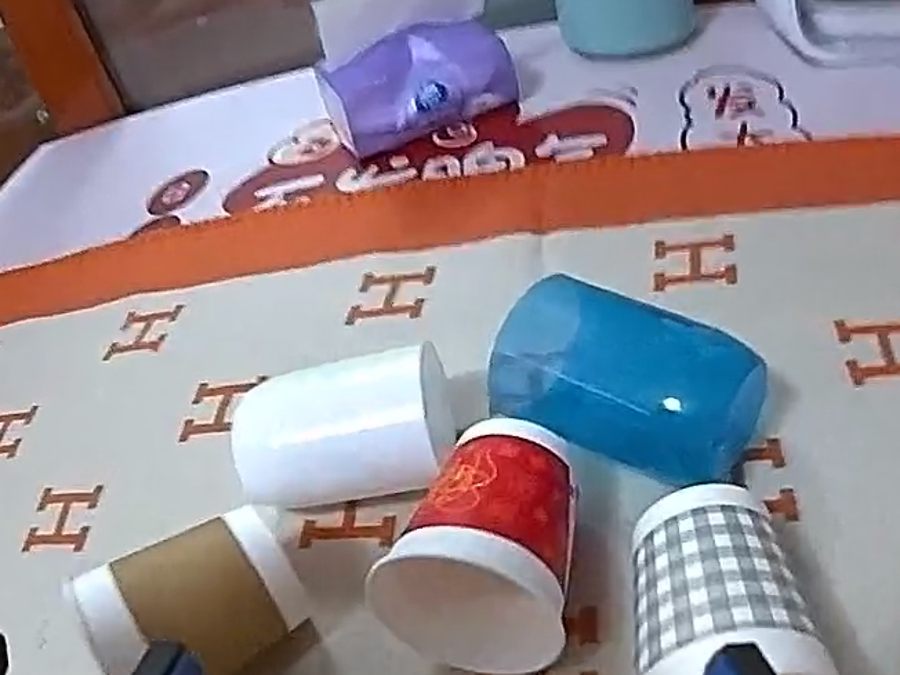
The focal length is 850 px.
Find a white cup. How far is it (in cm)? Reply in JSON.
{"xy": [354, 429], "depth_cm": 34.8}
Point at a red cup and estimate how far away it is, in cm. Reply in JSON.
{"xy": [468, 585], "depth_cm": 28.4}
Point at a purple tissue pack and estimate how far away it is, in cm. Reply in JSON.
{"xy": [431, 75], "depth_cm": 57.9}
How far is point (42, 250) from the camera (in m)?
0.66
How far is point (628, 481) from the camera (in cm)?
35.6
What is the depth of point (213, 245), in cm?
57.6
